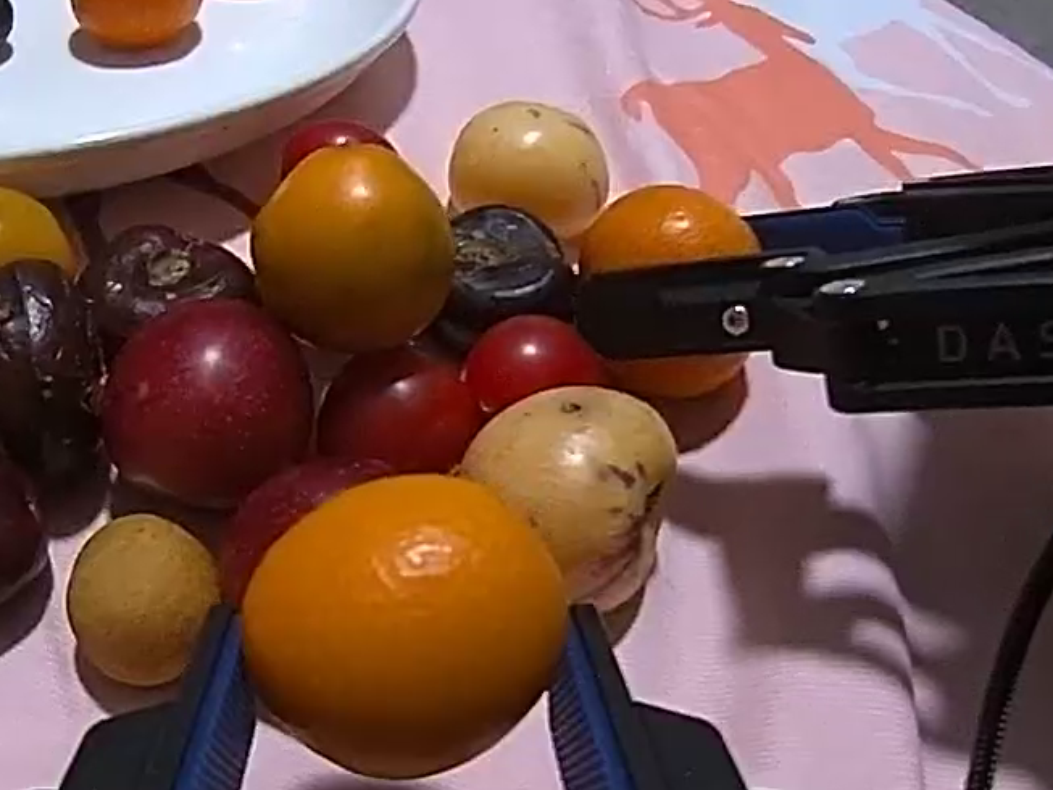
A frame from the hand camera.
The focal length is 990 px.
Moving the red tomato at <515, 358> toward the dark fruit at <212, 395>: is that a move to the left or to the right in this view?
left
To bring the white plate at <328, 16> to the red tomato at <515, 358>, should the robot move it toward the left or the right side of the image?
right
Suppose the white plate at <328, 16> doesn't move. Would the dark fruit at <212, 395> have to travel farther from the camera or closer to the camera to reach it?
farther
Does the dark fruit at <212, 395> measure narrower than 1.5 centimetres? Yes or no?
No
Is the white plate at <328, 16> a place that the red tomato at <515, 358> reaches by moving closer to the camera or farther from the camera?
farther
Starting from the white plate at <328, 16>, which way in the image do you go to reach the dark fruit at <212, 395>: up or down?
down
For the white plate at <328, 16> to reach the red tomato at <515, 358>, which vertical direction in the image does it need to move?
down
